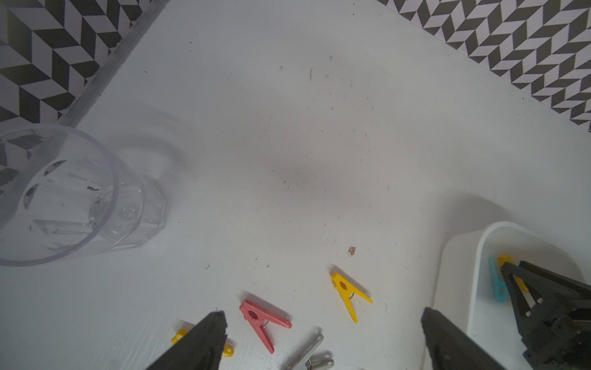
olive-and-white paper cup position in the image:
not in the image
red clothespin position in the image:
(x=260, y=320)
white tabletop in frame:
true
proximity winner the spot at (x=251, y=254) vs the spot at (x=267, y=43):
spot at (x=251, y=254)
